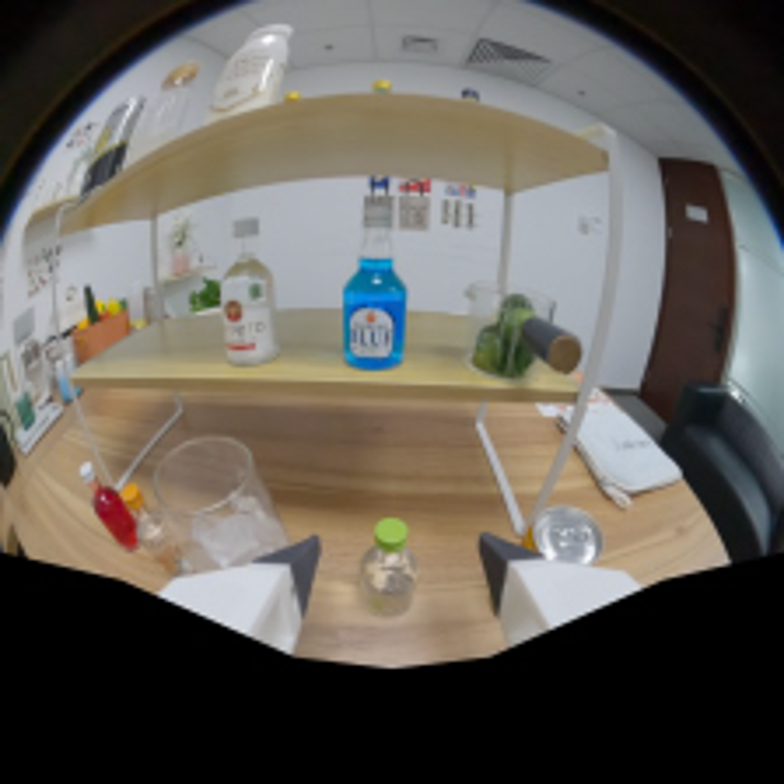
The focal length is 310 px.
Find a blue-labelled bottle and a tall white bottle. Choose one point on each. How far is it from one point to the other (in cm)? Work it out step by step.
Blue-labelled bottle: pixel (372, 299), depth ≈ 16.8 cm
Tall white bottle: pixel (250, 288), depth ≈ 16.7 cm
Offset in the image plane ≈ 7.7 cm
Depth offset = 16.8 − 16.7 = 0.1 cm
Distance = √(offset in the image plane² + depth offset²) = √(7.7² + 0.1²) = 7.7 cm
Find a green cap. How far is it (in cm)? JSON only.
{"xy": [390, 533], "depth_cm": 15.3}
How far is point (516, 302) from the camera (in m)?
0.163
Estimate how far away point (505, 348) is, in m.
0.175
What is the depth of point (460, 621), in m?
0.181
